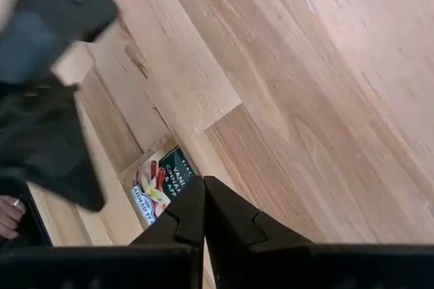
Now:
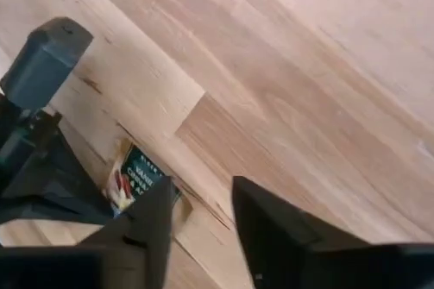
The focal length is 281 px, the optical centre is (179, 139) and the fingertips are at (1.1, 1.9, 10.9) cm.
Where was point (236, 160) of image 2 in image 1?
[253, 169]
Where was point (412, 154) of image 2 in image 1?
[416, 211]
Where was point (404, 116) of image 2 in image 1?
[416, 174]
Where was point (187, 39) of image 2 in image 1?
[237, 49]
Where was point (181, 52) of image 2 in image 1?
[228, 59]
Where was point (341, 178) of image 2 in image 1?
[344, 213]
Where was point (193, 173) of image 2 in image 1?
[212, 172]
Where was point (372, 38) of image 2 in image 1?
[408, 96]
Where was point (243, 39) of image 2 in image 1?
[289, 64]
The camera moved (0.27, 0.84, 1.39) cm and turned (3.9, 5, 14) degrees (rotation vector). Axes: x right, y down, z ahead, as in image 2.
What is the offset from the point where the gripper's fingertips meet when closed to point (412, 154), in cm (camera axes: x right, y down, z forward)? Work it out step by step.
In image 1: (416, 211)
Lens distortion: small
Without the rotation = (416, 211) rotated by (-3.9, -5, -14) degrees = (391, 172)
Disparity in x = 391 - 412 = -21 px
Pixels from centre = 391 - 179 = 212 px
Depth = (focal length * move right - pixels from centre * move ahead) / disparity = (281 * 0.27 - 212 * 1.39) / (-21) = (75.87 - 294.68) / (-21) = -218.81 / (-21) = 10.4 cm
Right of the camera ≈ 8.8 cm
Down from the camera ≈ 0.6 cm
Offset = (right, down, depth) - fingertips = (8.8, 0.6, 10.4) - (1.1, 1.9, 10.9) = (7.7, -1.3, -0.5) cm
Is that point where the fingertips would close? no
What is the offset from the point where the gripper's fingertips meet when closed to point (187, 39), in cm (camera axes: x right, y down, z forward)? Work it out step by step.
In image 1: (237, 49)
Lens distortion: small
Without the rotation = (237, 49) rotated by (-3.9, -5, -14) degrees = (191, 62)
Disparity in y = 62 - 39 = 23 px
Pixels from centre = 62 - 139 = -77 px
Depth = (focal length * move down - pixels from centre * move ahead) / disparity = (281 * 0.84 - (-77) * 1.39) / 23 = (236.04 - (-107.03)) / 23 = 343.07 / 23 = 14.9 cm
Right of the camera = (x - centre x) * depth / focal length = (187 - 179) * 14.9 / 281 = 0.4 cm
Down from the camera = (y - centre y) * depth / focal length = (39 - 139) * 14.9 / 281 = -5.3 cm
Offset = (right, down, depth) - fingertips = (0.4, -5.3, 14.9) - (1.1, 1.9, 10.9) = (-0.7, -7.2, 4.0) cm
Is that point where the fingertips would close? no
